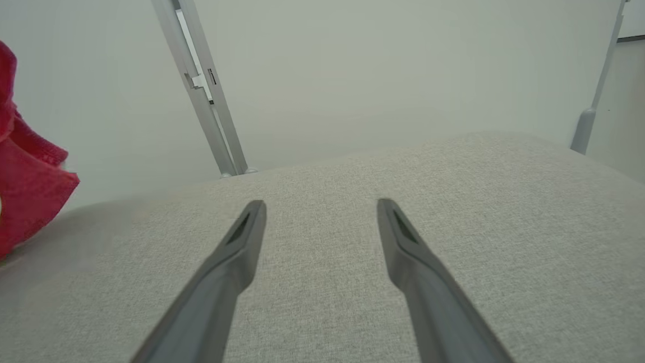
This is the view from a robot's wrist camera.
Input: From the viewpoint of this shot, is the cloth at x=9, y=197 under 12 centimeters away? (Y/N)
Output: N
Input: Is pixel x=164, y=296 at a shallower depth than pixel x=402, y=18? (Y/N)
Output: Y
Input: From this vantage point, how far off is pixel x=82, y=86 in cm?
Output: 60.5
